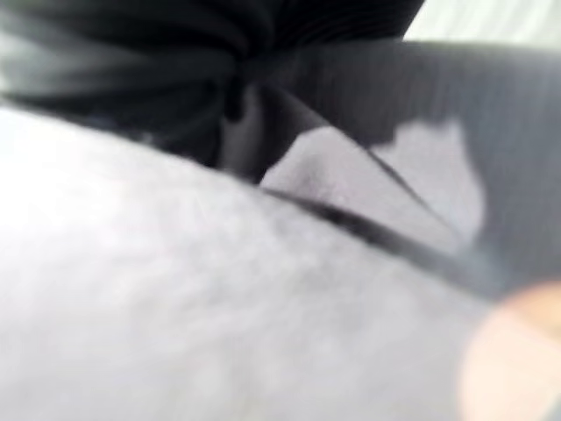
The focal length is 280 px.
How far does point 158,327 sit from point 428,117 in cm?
7.3

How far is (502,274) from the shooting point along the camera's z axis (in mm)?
61

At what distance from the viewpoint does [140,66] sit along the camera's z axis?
45 millimetres

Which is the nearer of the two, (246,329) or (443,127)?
(246,329)

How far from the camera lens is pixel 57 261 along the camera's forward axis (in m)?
0.051

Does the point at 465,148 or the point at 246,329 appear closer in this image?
the point at 246,329

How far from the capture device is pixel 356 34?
0.303ft

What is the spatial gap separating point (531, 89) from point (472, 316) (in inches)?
2.15

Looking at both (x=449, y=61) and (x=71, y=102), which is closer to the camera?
(x=71, y=102)

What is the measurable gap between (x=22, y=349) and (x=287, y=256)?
45 millimetres

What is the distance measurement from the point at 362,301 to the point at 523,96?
61 millimetres

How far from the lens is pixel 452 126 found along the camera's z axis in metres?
0.065

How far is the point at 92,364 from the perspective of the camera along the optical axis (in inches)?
1.76

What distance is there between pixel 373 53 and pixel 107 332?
0.087 meters

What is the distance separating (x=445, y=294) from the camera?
56 mm

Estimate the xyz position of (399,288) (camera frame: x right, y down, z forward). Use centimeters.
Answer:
(2.5, 1.2, 5.1)

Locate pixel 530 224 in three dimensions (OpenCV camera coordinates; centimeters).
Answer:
(5.8, 0.0, 6.0)

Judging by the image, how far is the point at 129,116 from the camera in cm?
5.2

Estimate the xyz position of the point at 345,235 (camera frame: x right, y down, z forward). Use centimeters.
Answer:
(1.7, 0.3, 5.9)

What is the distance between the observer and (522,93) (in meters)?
0.063

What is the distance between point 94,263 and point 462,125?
8.5 centimetres
